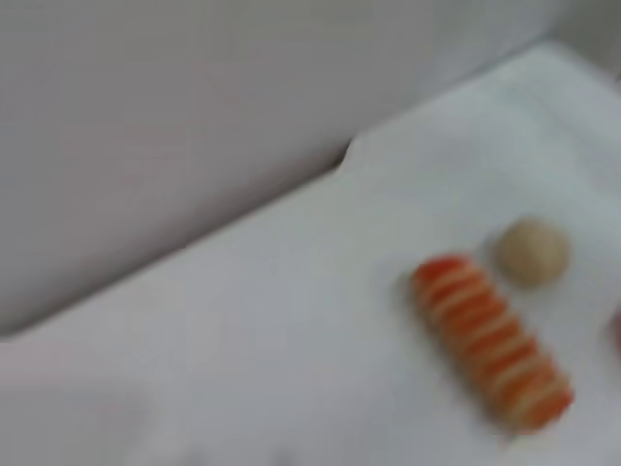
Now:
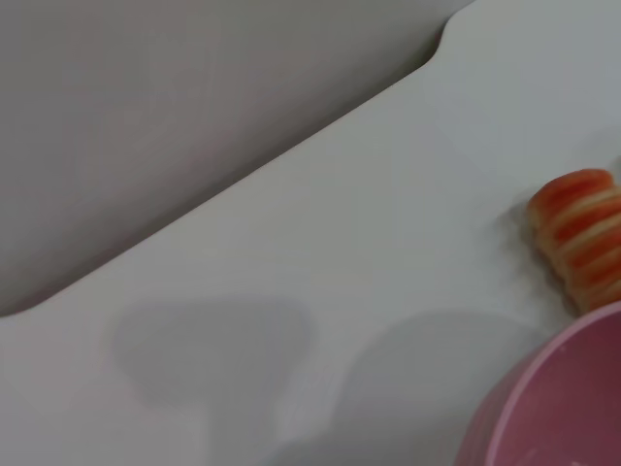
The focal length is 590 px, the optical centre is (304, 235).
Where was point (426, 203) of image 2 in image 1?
[337, 272]
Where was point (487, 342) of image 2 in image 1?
[382, 376]
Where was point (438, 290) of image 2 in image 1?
[346, 338]
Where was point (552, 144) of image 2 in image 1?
[428, 233]
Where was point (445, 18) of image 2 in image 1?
[351, 136]
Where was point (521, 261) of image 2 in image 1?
[406, 318]
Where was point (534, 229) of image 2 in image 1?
[415, 294]
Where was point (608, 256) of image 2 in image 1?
[465, 313]
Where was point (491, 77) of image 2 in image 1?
[384, 180]
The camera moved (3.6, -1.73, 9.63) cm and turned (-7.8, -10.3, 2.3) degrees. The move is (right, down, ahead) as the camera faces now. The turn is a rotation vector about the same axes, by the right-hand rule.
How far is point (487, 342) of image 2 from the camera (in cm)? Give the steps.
Match in image 1: (382, 376)
Lens distortion: small
Corrected for the turn = (382, 376) rotated by (7.8, 10.3, -2.3) degrees = (495, 292)
Parallax in y = 292 - 342 = -50 px
Pixels from centre = 292 - 235 = 57 px
Depth = (focal length * move down - pixels from centre * move ahead) / parallax = (590 * (-1.73) - 57 * 9.63) / (-50) = (-1020.7 - 548.91) / (-50) = -1569.61 / (-50) = 31.4 cm
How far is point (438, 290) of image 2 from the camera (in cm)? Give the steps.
Match in image 1: (346, 338)
Lens distortion: small
Corrected for the turn = (346, 338) rotated by (7.8, 10.3, -2.3) degrees = (457, 254)
Parallax in y = 254 - 290 = -36 px
Pixels from centre = 254 - 235 = 19 px
Depth = (focal length * move down - pixels from centre * move ahead) / parallax = (590 * (-1.73) - 19 * 9.63) / (-36) = (-1020.7 - 182.97) / (-36) = -1203.67 / (-36) = 33.4 cm
